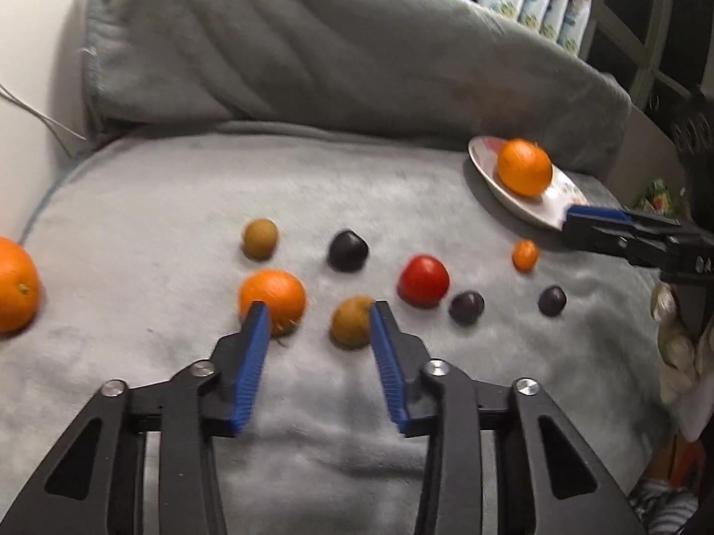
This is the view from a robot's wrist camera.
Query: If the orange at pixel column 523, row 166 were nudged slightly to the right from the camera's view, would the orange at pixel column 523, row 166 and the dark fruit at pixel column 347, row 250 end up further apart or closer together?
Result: further apart
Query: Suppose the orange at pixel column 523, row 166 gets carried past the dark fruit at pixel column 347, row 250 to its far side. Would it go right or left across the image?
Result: left
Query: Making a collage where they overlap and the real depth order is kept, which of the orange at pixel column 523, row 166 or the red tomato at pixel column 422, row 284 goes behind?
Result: the orange
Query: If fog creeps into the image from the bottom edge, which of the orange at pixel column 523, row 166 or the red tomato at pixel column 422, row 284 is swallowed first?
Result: the red tomato
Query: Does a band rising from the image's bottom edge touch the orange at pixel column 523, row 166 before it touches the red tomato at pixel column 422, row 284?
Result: no
